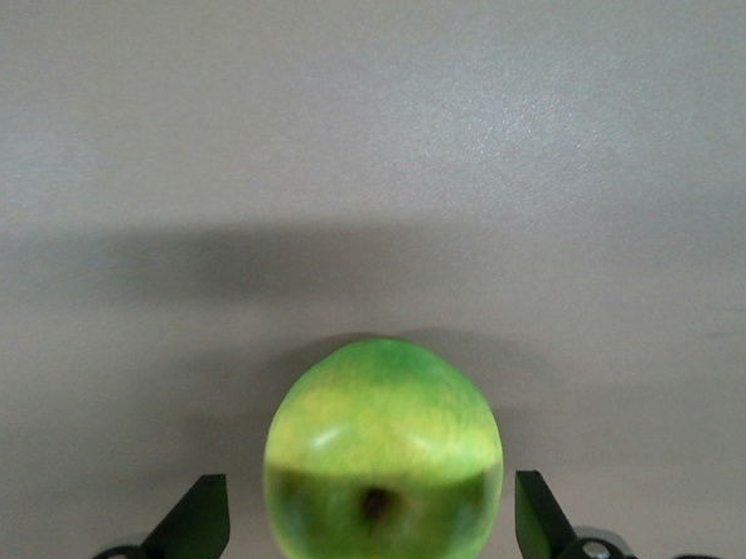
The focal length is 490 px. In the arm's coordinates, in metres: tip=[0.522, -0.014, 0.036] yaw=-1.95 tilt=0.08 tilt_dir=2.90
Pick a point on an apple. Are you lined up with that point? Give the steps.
Apple: at (382, 458)
Spot straight below the gripper: (371, 481)
Gap right in the image ≈ 0.004 m
Gap up in the image ≈ 0.021 m
Image right, in the arm's axes = (cos(yaw), sin(yaw)) = (cos(-1.95), sin(-1.95)) = (-0.370, -0.929)
Image up, in the arm's axes = (-sin(yaw), cos(yaw)) = (0.929, -0.370)
Move = gap right · image right + gap up · image up = 0.004 · (-0.370, -0.929) + 0.021 · (0.929, -0.370) = (0.018, -0.011) m
Target = tip + move = (0.522, -0.014) + (0.018, -0.011) = (0.540, -0.025) m
Length of the move = √(0.018² + (-0.011)²) = 0.021 m
Lined up (within 0.02 m)? 0.021 ≥ 0.02, so no
